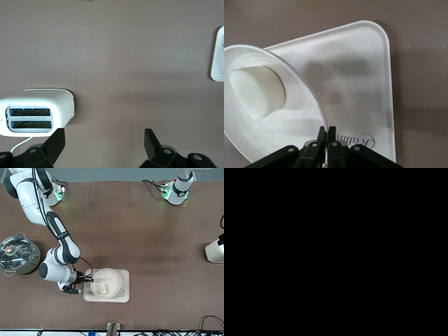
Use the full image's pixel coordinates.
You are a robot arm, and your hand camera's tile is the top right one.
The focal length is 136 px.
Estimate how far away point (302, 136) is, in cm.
18.6
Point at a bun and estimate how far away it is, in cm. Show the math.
Position in the image: (257, 91)
Edges: (246, 67), (272, 112)
Apparent size = sqrt((272 - 246)^2 + (112 - 67)^2) = 52 px
Actual size ≈ 6.0 cm
Distance = focal length * actual size / apparent size = 136 * 6.0 / 52 = 15.7 cm
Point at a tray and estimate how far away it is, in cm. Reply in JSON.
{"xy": [364, 80], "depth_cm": 18.9}
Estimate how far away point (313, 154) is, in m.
0.10
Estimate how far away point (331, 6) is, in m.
0.20
